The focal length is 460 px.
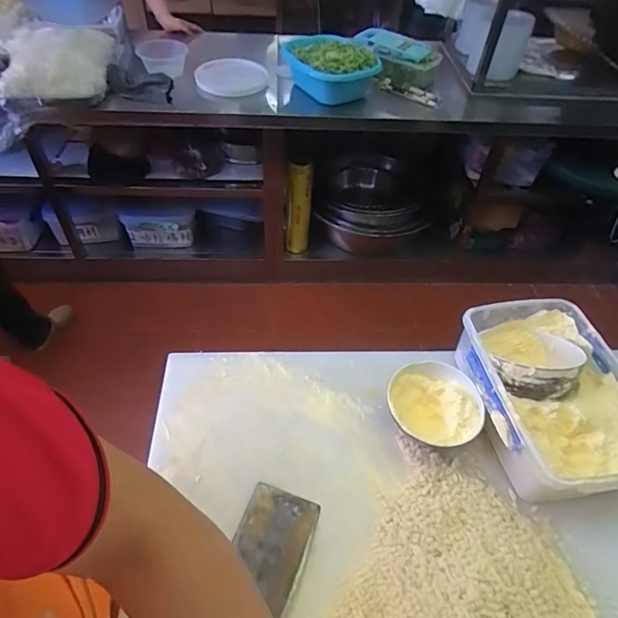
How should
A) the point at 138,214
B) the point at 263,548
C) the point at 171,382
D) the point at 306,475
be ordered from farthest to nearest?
the point at 138,214
the point at 171,382
the point at 306,475
the point at 263,548

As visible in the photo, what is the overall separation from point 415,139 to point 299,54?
1.933ft

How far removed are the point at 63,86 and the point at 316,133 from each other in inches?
30.11

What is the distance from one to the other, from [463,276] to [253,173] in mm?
1059

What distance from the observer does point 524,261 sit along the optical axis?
205.3 cm

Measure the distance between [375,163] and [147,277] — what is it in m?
1.09

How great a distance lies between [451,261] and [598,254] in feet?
2.05

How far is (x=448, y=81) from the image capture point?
1810 mm

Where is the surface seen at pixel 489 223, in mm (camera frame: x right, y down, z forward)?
(734, -348, 1868)

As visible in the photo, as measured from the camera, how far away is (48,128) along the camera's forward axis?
1367 millimetres

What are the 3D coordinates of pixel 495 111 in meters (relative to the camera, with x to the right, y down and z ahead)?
(0.687, -0.728, 1.692)

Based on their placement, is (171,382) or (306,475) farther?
(171,382)

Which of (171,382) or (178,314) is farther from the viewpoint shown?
(178,314)

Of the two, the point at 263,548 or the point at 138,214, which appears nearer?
the point at 263,548

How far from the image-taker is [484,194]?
1.75 meters

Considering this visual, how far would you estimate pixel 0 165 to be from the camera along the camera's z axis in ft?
4.90

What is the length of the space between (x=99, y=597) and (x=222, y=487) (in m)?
0.22

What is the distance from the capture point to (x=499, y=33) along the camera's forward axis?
147.5 centimetres

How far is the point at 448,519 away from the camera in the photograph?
62.9cm

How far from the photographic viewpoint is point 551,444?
2.120 ft

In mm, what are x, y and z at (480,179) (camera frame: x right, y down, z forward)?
(636, -481, 1704)

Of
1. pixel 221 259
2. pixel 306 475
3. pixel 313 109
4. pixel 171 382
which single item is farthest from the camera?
pixel 221 259

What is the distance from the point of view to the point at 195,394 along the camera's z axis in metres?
0.76
